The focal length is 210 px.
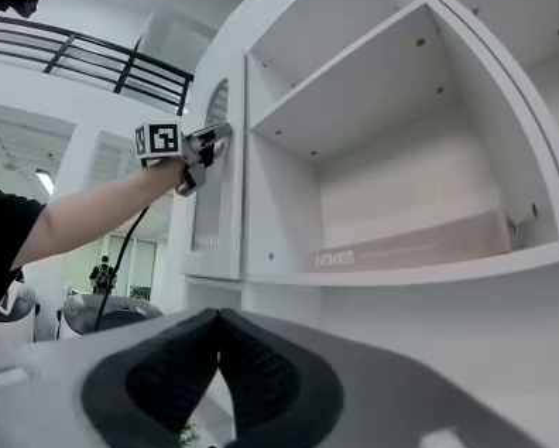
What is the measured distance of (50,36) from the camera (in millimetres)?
923

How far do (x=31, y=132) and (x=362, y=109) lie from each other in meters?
3.144

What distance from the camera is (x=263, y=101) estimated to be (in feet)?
1.652

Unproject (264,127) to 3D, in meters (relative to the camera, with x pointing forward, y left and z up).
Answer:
(0.442, 0.026, 0.210)

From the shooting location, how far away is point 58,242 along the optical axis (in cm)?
22.1

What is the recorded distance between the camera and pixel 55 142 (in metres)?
1.506

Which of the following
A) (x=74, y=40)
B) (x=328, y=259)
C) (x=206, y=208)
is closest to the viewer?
(x=328, y=259)

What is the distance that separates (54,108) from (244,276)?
209.8 centimetres

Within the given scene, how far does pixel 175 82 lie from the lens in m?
2.067

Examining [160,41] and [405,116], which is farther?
[160,41]

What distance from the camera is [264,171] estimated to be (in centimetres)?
44.9

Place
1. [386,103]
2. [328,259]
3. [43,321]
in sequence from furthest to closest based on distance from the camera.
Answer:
[43,321]
[386,103]
[328,259]

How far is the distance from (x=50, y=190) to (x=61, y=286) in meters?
2.317

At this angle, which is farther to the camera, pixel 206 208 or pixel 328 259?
pixel 206 208

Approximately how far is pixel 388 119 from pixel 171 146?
0.450 metres

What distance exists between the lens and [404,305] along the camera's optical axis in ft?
1.315

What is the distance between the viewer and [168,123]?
12.14 inches

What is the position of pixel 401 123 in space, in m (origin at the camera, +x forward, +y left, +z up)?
(0.440, -0.282, 0.212)

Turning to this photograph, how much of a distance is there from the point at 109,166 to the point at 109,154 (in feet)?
0.900

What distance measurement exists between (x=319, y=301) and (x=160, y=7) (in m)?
4.157

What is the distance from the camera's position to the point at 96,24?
1461 millimetres

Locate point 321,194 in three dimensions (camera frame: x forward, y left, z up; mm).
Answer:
(584, -113, 78)

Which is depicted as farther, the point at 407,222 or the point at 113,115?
the point at 113,115
